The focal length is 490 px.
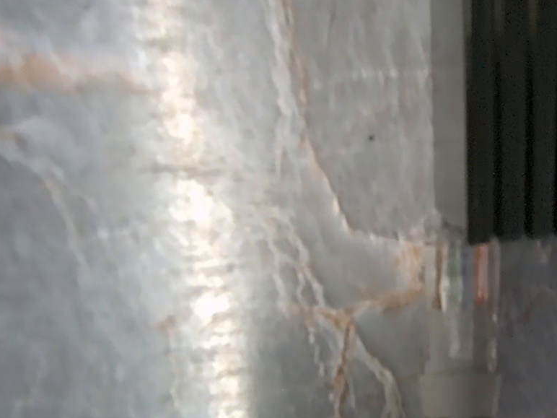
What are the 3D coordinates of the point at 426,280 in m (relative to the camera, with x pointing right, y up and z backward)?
(0.027, -0.013, -0.087)

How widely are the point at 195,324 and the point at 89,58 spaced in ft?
0.145

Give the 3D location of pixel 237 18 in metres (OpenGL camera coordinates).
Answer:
(-0.005, 0.029, -0.086)

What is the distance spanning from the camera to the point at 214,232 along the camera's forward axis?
0.093 metres

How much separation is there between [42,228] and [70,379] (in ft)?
0.084

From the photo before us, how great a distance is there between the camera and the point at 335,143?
8.6 cm

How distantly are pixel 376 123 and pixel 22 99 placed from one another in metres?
0.055

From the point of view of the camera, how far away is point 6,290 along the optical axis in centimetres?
10.1

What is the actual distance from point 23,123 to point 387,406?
2.99 inches

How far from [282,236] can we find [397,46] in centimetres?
3.7

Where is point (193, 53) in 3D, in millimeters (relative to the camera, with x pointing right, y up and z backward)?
(-12, 23, -88)

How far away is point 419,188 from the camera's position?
8.5 cm

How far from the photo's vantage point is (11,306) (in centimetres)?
10.2

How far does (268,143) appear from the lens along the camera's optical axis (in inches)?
3.47

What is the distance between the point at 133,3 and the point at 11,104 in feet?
0.079

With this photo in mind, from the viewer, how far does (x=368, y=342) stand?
0.092m

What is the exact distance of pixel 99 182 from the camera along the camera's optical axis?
9.5cm

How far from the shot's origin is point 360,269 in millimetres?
89
